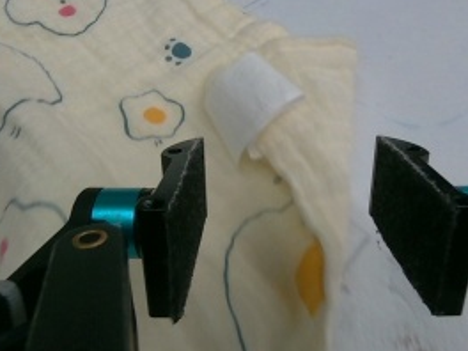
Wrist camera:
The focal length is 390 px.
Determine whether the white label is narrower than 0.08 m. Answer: Yes.
